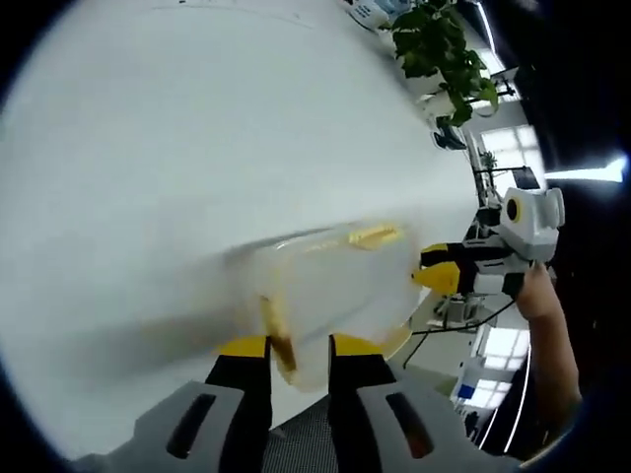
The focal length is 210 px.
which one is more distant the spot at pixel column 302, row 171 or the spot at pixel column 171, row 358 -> the spot at pixel column 302, row 171
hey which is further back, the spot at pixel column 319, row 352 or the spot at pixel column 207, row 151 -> the spot at pixel column 319, row 352
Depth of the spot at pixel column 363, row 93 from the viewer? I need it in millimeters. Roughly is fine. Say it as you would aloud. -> two hundred ninety-six millimetres
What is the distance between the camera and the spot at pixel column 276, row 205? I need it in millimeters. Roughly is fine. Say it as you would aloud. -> one hundred ninety-three millimetres
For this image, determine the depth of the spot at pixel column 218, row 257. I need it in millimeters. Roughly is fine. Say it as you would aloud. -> one hundred sixty millimetres
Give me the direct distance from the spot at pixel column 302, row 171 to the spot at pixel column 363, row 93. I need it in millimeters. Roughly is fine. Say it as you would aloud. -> two hundred thirty-one millimetres
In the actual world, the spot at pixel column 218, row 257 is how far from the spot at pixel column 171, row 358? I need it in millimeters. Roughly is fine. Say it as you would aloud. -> one hundred one millimetres
